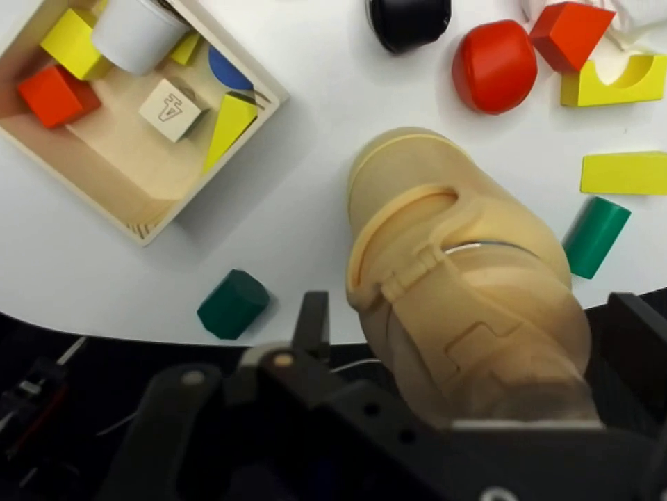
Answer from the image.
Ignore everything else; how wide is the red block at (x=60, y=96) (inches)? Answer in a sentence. The real width of the red block at (x=60, y=96) is roughly 1.4 in.
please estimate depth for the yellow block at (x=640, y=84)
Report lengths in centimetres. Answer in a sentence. Along the camera's viewing axis, the yellow block at (x=640, y=84) is 34.6 cm out.
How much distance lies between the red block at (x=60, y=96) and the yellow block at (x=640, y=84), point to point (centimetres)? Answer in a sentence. Measured point to point, the red block at (x=60, y=96) and the yellow block at (x=640, y=84) are 38.2 cm apart.
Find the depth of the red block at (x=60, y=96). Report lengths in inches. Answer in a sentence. Measured from the camera, the red block at (x=60, y=96) is 12.8 in away.
